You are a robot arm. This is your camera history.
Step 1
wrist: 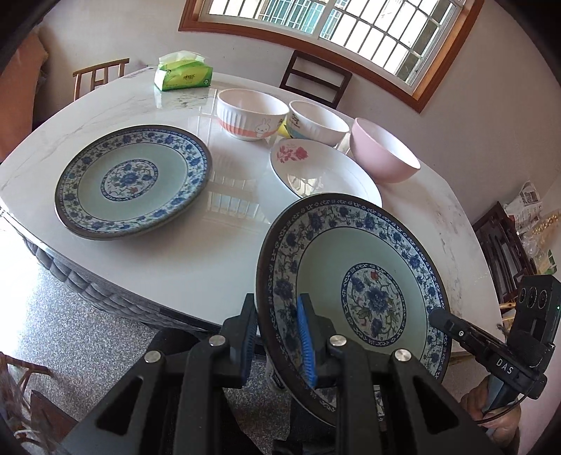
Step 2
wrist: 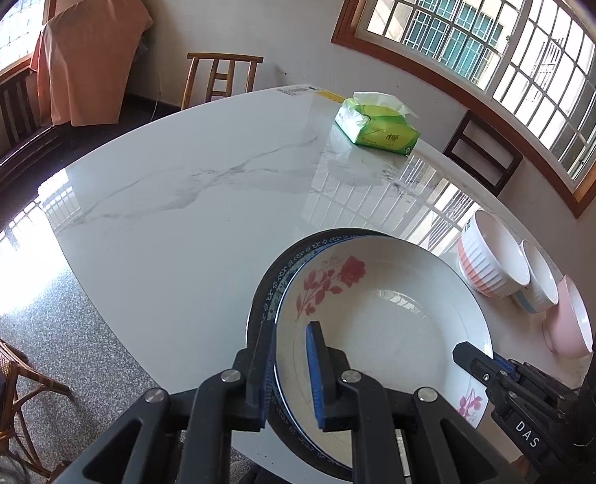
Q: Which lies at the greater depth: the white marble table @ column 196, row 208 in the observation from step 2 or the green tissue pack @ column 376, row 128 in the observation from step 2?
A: green tissue pack
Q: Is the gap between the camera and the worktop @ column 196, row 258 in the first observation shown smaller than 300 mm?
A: yes
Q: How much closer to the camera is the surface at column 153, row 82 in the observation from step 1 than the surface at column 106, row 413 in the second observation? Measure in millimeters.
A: 102
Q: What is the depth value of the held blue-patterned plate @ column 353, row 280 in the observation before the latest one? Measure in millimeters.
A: 179
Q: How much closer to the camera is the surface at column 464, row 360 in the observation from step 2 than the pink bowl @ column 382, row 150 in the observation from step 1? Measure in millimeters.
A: 138
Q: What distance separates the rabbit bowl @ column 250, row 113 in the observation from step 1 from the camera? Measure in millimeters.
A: 246
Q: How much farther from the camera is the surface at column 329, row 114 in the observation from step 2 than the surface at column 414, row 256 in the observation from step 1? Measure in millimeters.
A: 272
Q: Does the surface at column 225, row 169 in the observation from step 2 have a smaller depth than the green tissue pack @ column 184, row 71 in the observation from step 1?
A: yes
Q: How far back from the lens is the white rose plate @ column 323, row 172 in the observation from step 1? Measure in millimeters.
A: 321
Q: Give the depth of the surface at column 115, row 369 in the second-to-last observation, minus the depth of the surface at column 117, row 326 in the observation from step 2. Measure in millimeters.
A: 407
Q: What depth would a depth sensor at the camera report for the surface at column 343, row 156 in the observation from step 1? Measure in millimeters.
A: 318
